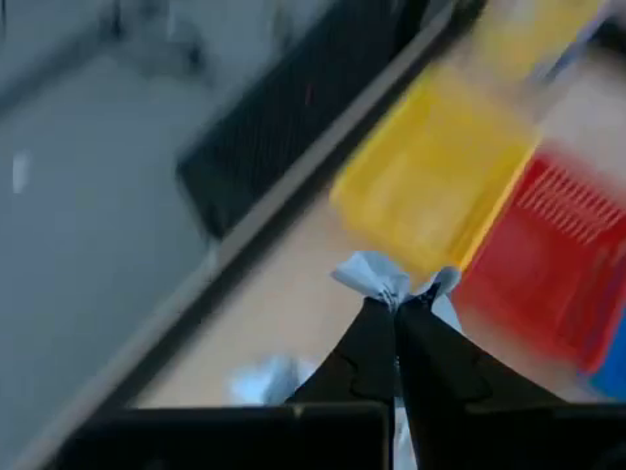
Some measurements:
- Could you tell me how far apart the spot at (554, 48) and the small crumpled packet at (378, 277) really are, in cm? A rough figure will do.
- 39 centimetres.
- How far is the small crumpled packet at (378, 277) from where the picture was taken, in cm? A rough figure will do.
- 11 centimetres.
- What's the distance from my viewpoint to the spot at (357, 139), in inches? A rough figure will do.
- 15 inches.
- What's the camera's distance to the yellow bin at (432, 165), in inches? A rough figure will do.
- 15 inches.
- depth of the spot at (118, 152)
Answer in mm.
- 1326 millimetres.
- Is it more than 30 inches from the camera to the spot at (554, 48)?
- Nope.
